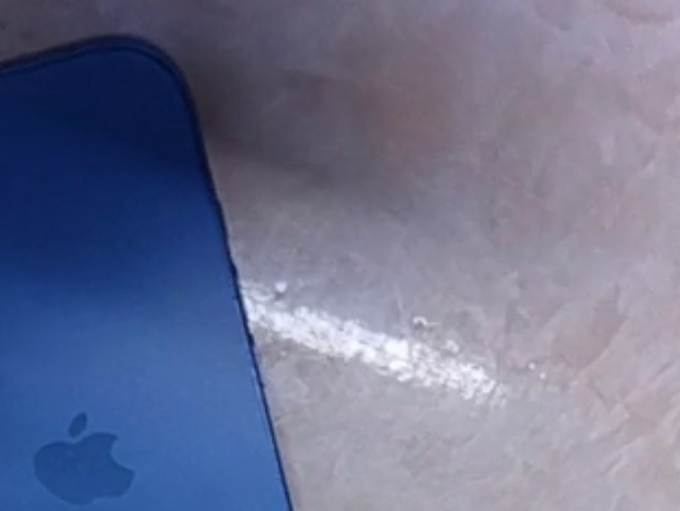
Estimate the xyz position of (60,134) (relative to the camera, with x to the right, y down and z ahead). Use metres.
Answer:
(-0.041, -0.018, 0.109)

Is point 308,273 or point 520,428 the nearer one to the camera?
point 308,273

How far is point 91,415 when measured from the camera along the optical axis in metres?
0.132

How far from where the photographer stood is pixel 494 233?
0.147 metres

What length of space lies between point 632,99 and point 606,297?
0.043 metres

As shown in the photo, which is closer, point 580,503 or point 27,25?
point 27,25

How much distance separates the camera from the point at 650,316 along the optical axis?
17.0 centimetres

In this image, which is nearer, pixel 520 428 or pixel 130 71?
pixel 130 71

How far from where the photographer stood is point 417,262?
144 mm

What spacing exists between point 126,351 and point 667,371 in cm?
13.0

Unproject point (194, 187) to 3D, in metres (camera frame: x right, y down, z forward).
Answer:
(-0.023, -0.011, 0.119)

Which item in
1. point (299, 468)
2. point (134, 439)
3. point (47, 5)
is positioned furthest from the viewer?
point (299, 468)

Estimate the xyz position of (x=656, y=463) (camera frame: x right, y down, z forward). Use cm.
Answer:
(8.7, 5.7, 19.6)

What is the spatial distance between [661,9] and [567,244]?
1.98 inches

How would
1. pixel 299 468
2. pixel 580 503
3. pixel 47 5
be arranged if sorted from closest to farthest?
pixel 47 5 < pixel 299 468 < pixel 580 503

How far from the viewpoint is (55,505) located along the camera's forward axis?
0.454ft

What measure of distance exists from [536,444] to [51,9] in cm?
13.9

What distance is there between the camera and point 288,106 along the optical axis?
12.5cm

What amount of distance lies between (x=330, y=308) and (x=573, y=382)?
65 millimetres

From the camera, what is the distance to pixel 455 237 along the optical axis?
0.475ft

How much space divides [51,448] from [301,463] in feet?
0.169

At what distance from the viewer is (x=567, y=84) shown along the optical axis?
139 millimetres

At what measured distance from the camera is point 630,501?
0.199m
